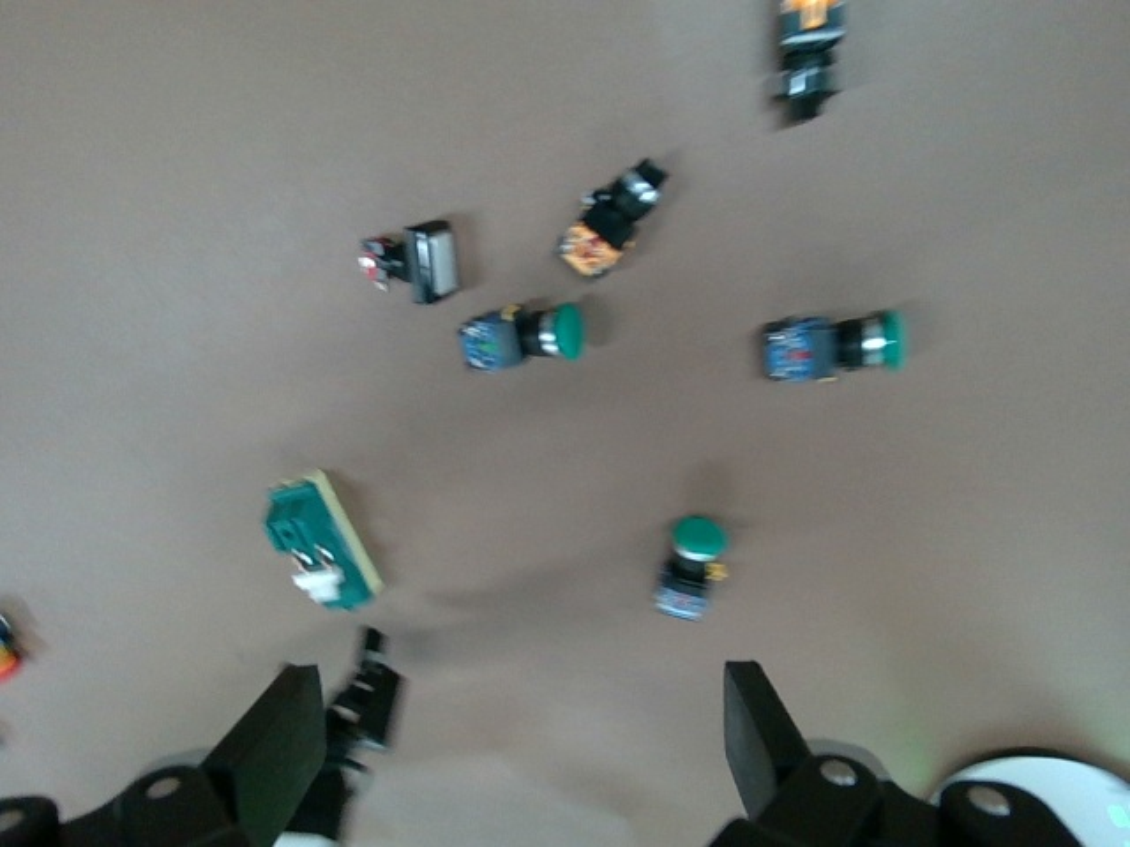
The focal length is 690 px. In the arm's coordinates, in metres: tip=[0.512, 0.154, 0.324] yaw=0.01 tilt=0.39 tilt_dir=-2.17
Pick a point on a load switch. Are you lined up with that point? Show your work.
Load switch: at (320, 542)
Where the gripper would land: (659, 313)
Offset right in the image ≈ -0.260 m
Offset up in the image ≈ -0.190 m
Image right, in the arm's axes = (cos(yaw), sin(yaw)) = (cos(0.01), sin(0.01)) = (1.000, 0.010)
Image up, in the arm's axes = (-sin(yaw), cos(yaw)) = (-0.010, 1.000)
Move = offset right · image right + offset up · image up = -0.260 · (1.000, 0.010) + (-0.190) · (-0.010, 1.000) = (-0.258, -0.193) m
Target = tip + move = (0.512, 0.154) + (-0.258, -0.193) = (0.254, -0.039) m
Distance to move = √((-0.258)² + (-0.193)²) = 0.322 m
Lined up (within 0.02 m)? 0.322 ≥ 0.02, so no
